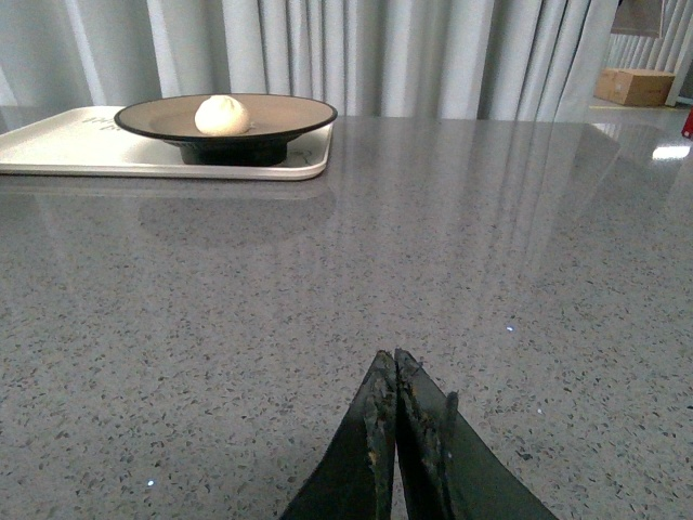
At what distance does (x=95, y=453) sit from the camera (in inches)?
6.35

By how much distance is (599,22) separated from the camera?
62.2cm

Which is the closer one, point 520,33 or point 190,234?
point 190,234

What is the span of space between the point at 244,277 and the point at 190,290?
3.3cm

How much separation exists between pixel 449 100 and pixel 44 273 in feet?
2.02

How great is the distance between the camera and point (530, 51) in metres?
0.64

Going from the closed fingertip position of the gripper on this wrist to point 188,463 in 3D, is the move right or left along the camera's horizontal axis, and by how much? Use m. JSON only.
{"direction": "left", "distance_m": 0.067}

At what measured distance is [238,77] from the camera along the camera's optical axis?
66.6 cm

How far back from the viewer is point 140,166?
0.41 meters

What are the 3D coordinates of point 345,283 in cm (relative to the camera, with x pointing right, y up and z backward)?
(-0.1, -1.1, -26.6)

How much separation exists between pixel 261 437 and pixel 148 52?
27.89 inches

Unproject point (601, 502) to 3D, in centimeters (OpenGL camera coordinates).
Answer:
(8.9, -8.3, -15.0)

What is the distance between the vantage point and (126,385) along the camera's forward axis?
0.624ft

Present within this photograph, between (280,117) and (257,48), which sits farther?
(257,48)

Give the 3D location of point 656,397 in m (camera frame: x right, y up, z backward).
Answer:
(0.139, -0.059, -0.191)

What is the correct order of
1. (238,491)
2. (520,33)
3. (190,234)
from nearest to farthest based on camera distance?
1. (238,491)
2. (190,234)
3. (520,33)

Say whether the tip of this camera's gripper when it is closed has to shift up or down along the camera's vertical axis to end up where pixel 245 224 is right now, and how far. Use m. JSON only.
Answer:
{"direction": "up", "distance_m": 0.054}

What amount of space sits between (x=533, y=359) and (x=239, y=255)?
0.629ft

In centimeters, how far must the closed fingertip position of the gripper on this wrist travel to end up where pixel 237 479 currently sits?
9.0

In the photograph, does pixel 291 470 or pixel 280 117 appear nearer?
pixel 291 470

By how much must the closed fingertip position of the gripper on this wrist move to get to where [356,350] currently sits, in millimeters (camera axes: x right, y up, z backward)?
(-3, -20, -113)

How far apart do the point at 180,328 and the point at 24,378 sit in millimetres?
69

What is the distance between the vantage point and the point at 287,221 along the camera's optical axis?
0.34 meters

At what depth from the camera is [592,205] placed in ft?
1.27

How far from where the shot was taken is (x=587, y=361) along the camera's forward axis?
21.0cm

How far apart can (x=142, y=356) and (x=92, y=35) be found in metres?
0.63

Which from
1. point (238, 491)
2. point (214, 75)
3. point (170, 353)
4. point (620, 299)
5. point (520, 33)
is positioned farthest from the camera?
point (214, 75)
